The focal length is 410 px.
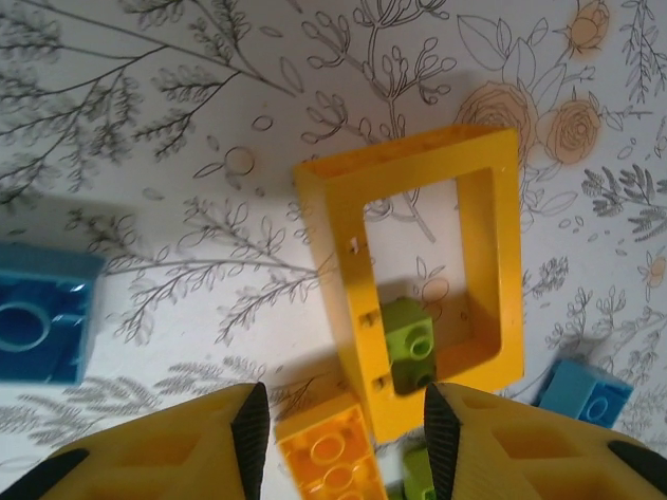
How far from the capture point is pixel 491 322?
158 millimetres

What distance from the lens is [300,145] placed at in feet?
0.443

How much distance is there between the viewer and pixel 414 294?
16.8cm

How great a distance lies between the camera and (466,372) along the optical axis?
0.148 metres

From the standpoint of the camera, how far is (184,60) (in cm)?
11.7

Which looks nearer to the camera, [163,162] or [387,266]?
[163,162]

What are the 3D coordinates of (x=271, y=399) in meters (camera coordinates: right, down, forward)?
(-0.024, 0.058, 0.160)

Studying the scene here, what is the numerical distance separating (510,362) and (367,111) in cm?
10.6

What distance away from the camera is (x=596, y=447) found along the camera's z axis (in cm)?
6.1

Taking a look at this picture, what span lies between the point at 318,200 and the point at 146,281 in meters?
0.062

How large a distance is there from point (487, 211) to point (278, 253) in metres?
0.072

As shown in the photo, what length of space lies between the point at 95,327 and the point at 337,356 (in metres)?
0.086

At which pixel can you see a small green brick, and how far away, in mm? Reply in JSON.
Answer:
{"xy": [411, 347], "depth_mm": 146}

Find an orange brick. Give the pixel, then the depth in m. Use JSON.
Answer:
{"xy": [330, 452], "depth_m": 0.153}

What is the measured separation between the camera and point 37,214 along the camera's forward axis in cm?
11.6

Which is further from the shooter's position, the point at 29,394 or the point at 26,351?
the point at 29,394

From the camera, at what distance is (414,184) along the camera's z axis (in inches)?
4.61

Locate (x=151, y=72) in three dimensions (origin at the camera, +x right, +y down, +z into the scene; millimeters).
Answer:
(-51, -50, 115)

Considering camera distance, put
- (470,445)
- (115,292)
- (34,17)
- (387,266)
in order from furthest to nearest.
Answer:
(387,266) → (115,292) → (34,17) → (470,445)
